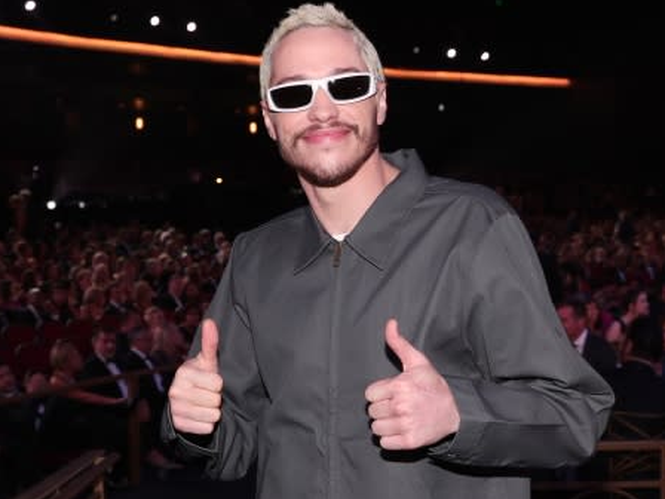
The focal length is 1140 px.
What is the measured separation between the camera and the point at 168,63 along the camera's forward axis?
26894 millimetres

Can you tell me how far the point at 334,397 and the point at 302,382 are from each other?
0.21 ft

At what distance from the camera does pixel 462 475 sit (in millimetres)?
1722

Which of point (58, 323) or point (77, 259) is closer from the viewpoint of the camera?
point (58, 323)

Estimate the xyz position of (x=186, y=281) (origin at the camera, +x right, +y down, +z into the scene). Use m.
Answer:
(-1.60, 0.35, 12.56)

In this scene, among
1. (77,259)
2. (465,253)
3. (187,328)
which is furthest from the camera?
(77,259)

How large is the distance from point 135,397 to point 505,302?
24.2 ft

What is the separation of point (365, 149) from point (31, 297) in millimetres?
9905

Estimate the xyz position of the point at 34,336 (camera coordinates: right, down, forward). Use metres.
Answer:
(-2.68, 0.78, 10.32)

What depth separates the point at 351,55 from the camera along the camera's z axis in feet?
6.13

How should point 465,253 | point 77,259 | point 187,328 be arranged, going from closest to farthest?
point 465,253 → point 187,328 → point 77,259

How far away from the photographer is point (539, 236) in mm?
19774

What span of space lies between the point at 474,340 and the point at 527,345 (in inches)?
4.0

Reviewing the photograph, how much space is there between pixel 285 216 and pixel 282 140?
0.65 feet

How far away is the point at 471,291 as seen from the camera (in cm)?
171

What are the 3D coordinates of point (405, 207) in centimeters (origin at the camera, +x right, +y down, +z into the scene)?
(12, -7, 185)

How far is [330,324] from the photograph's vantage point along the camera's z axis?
178 centimetres

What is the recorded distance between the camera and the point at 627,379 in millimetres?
5709

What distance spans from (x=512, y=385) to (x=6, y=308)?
1005 cm

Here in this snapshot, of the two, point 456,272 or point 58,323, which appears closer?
point 456,272

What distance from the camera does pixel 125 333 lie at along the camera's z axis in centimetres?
985

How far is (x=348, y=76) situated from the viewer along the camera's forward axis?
1.84 m

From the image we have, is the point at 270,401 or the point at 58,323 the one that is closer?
the point at 270,401
